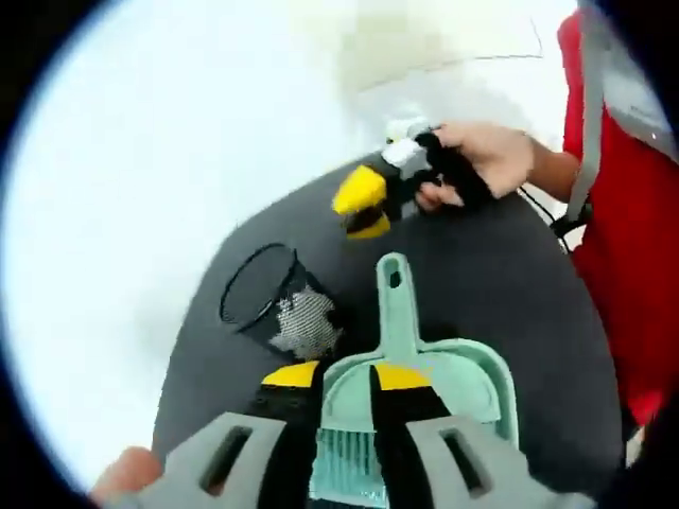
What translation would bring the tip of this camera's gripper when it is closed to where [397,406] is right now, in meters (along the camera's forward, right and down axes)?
(-0.055, 0.022, 0.005)

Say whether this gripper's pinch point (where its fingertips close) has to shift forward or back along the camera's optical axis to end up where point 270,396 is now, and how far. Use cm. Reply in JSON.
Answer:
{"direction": "back", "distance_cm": 5.0}

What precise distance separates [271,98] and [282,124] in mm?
80

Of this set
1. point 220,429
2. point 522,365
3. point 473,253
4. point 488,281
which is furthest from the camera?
point 473,253

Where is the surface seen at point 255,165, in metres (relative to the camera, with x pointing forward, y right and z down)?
(0.549, -0.251, -0.258)

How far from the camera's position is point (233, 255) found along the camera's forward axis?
20.32 inches

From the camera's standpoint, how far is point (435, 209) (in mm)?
261

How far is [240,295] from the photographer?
0.191 meters

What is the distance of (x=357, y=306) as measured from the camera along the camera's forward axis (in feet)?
0.758

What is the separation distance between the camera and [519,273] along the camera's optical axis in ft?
0.521

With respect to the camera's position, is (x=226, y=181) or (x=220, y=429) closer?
(x=220, y=429)

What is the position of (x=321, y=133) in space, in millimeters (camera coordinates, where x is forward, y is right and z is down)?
(494, -59, -313)

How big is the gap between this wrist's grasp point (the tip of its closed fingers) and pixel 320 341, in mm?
86

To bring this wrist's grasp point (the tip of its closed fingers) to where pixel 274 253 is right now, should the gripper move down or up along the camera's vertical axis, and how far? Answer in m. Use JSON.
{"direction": "up", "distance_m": 0.055}

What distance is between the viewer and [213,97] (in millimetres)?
390

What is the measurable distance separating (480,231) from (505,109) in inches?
18.88

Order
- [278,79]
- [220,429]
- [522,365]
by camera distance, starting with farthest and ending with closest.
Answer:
1. [278,79]
2. [522,365]
3. [220,429]

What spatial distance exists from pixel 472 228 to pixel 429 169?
0.082m

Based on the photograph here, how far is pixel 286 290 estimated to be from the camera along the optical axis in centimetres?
16.3

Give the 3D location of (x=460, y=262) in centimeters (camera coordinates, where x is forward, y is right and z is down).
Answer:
(20.2, 11.4, 0.3)

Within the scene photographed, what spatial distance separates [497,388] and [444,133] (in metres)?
0.230

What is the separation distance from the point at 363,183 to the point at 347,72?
408 millimetres

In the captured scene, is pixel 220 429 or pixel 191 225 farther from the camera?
pixel 191 225

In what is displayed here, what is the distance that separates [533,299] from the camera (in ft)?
0.449

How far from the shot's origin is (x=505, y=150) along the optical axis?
0.171 meters

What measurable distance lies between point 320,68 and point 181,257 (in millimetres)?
606

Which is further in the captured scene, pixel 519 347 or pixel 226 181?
pixel 226 181
